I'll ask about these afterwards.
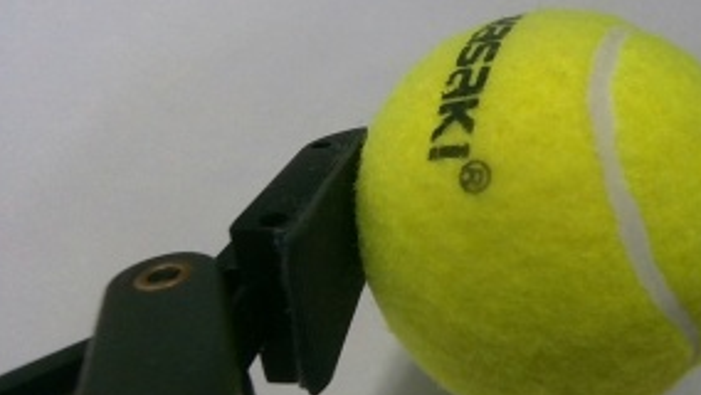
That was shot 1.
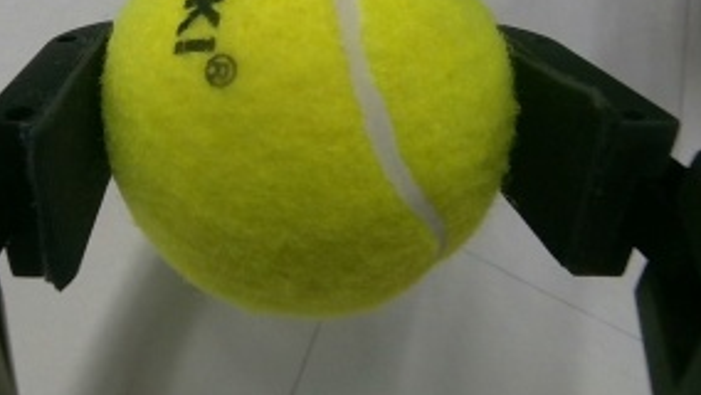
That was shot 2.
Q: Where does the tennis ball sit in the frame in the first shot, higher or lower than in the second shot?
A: Lower
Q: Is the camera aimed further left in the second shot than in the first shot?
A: No
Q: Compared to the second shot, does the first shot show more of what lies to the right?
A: No
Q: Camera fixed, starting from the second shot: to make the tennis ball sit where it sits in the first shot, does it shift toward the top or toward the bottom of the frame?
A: Toward the bottom
